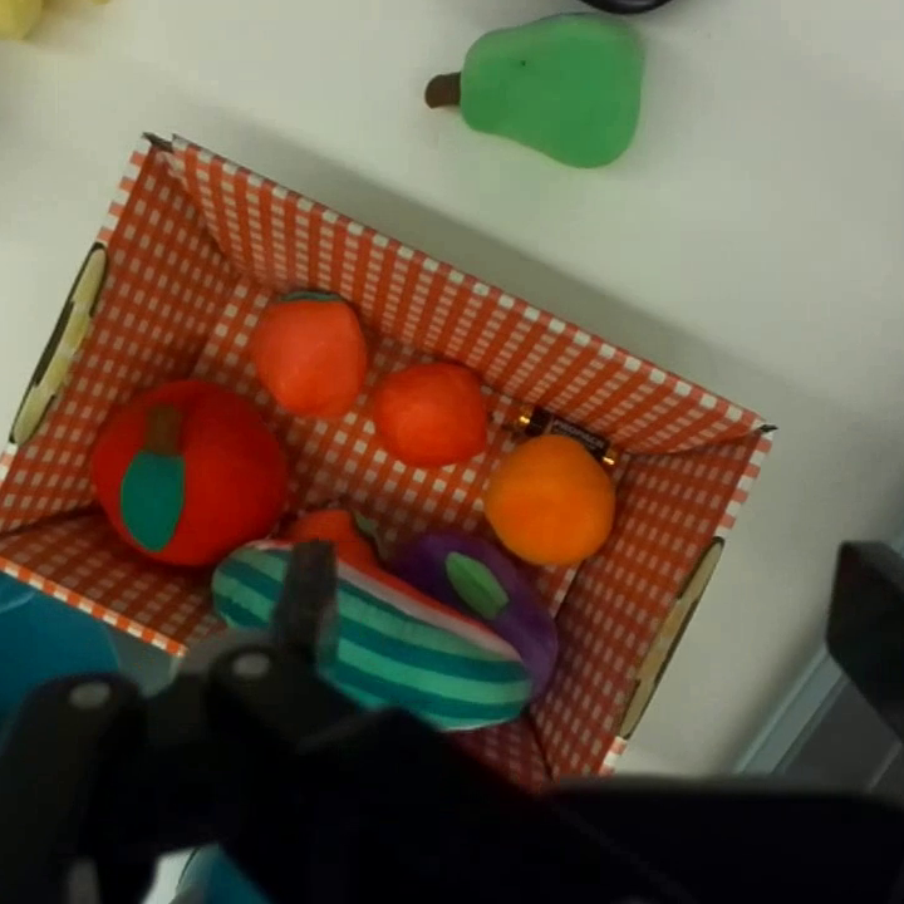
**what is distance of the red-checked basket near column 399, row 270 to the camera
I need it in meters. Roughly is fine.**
0.36 m.

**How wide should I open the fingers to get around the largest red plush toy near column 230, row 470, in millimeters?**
77 mm.

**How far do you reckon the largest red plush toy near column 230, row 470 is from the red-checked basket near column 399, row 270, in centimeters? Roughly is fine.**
10 cm.

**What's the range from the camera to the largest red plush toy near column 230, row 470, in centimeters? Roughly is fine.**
37 cm.

